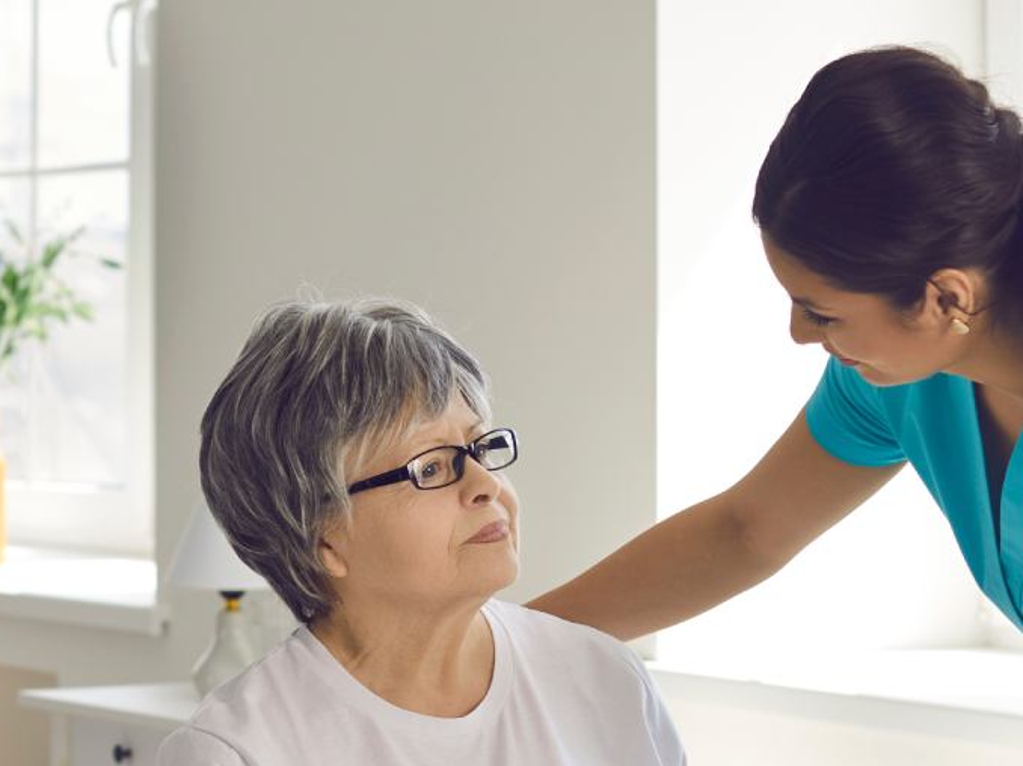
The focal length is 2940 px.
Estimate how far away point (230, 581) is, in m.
3.682
